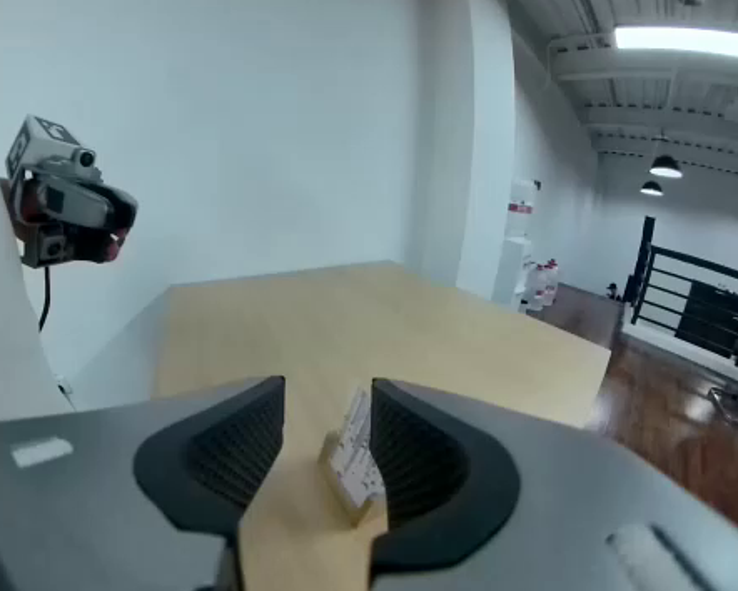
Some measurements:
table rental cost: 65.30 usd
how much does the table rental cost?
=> the table rental costs 65.30 usd.
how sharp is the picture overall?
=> a bit soft and blurry
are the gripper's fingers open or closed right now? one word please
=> open
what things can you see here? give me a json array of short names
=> ["wooden table", "gripper fingers", "small white and tan object", "another gripper device", "white wall", "pendant lamps", "black railing", "plastic jugs", "wood floor"]
Out of point (x=269, y=109) and point (x=189, y=333), which one is the farther away?
=> Point (x=269, y=109).
